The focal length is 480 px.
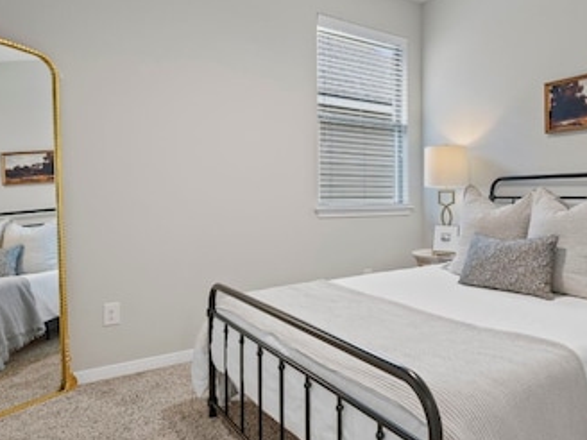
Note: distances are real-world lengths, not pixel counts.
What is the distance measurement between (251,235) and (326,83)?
4.43ft

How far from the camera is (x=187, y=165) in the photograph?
3311 millimetres

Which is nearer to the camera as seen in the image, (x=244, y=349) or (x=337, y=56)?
(x=244, y=349)

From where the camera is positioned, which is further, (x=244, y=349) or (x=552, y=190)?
(x=552, y=190)

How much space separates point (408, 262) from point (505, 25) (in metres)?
2.15

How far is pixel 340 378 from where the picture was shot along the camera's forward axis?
4.74ft

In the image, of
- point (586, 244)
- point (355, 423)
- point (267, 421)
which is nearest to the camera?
point (355, 423)

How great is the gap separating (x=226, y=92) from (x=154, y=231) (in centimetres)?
103

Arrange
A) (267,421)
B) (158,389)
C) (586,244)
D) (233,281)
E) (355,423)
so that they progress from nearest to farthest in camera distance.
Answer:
(355,423) → (586,244) → (267,421) → (158,389) → (233,281)

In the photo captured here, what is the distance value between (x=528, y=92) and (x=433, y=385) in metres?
2.76

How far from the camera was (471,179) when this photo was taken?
3717mm

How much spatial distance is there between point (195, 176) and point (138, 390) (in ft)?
4.30

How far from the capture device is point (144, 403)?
2741 millimetres

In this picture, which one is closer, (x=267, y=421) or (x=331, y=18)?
(x=267, y=421)

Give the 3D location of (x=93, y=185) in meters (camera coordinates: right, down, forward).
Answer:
(-1.09, -0.21, 3.09)

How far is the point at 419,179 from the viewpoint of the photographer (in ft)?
13.9

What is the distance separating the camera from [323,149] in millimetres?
3838

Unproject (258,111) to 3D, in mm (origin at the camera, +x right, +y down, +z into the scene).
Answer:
(-210, -781, 3524)

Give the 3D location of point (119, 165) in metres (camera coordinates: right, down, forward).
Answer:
(-0.98, -0.33, 3.14)

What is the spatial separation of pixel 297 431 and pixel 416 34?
11.8 feet

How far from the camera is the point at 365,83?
3.98 meters

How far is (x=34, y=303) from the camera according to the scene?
2926 mm

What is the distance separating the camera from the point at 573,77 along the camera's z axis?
281 centimetres
